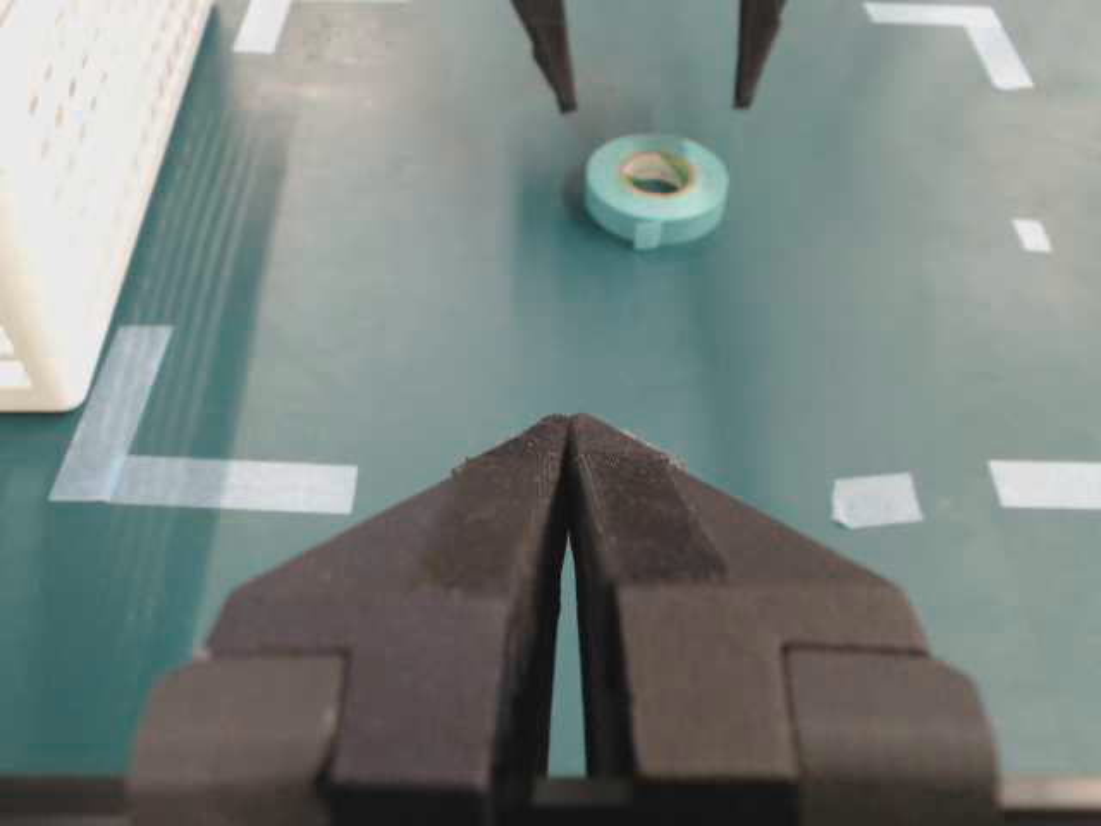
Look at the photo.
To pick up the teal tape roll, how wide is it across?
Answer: Best guess: 5.2 cm.
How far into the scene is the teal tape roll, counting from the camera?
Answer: Roughly 41.9 cm from the viewpoint.
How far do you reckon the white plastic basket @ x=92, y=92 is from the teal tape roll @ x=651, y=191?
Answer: Somewhere around 20.0 cm.
